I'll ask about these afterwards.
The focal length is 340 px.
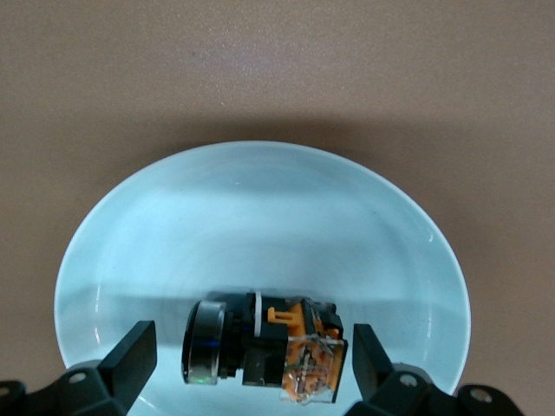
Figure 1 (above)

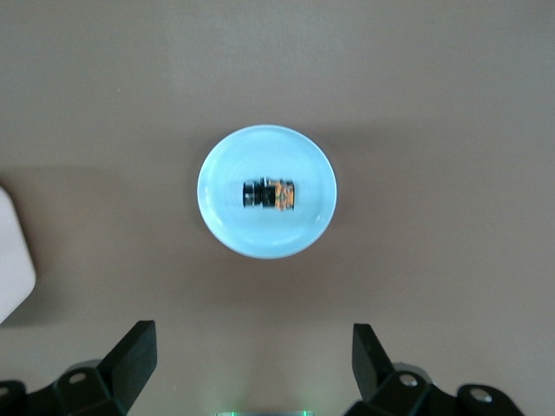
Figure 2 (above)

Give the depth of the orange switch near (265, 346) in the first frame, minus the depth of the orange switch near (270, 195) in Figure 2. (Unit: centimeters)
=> -29.8
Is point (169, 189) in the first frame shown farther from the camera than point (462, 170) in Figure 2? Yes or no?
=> no
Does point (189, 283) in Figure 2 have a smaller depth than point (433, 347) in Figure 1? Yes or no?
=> no
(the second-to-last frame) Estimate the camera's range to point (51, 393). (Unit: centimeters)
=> 10.1
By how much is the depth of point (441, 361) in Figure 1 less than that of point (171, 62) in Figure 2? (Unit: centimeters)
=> 25.4
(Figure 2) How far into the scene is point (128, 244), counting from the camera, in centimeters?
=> 49.1
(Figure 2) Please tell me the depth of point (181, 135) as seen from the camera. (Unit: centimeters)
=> 43.7
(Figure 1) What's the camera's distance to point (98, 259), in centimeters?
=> 15.0
